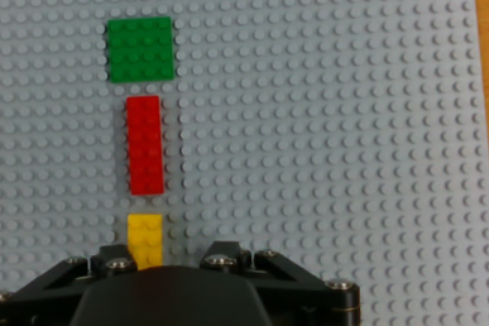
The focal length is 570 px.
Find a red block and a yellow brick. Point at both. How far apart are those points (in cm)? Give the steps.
Red block: pixel (140, 105), depth ≈ 27.5 cm
Yellow brick: pixel (144, 223), depth ≈ 27.1 cm
Offset in the image plane ≈ 5.6 cm
Depth offset = 27.5 − 27.1 = 0.4 cm
Total distance = √(offset in the image plane² + depth offset²) = √(5.6² + 0.4²) = 5.6 cm
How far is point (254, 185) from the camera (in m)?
0.28
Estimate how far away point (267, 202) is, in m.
0.28
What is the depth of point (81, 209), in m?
0.28
